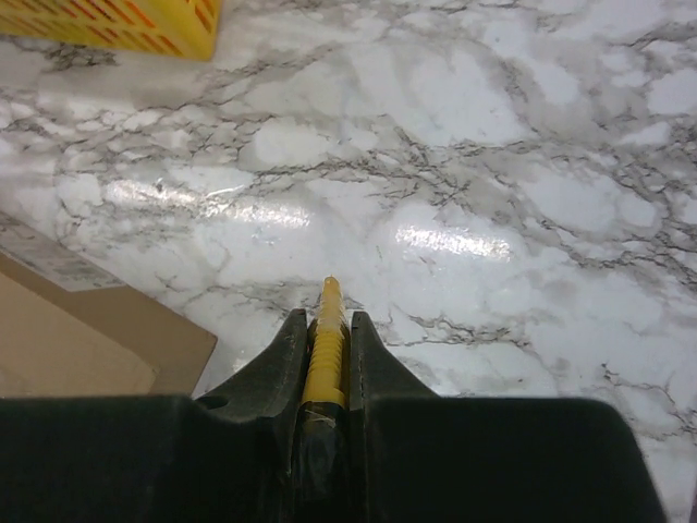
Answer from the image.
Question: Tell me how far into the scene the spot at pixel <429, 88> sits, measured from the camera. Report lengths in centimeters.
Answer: Its depth is about 36.1 cm.

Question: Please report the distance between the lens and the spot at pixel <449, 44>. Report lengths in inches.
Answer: Roughly 14.2 in from the viewpoint.

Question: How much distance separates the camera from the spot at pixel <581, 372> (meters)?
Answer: Looks like 0.352 m.

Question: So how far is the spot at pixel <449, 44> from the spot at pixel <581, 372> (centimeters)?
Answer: Around 29.6 cm, point to point.

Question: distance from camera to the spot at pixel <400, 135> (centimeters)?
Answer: Maybe 36.3 cm.

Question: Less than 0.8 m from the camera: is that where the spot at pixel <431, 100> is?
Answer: yes

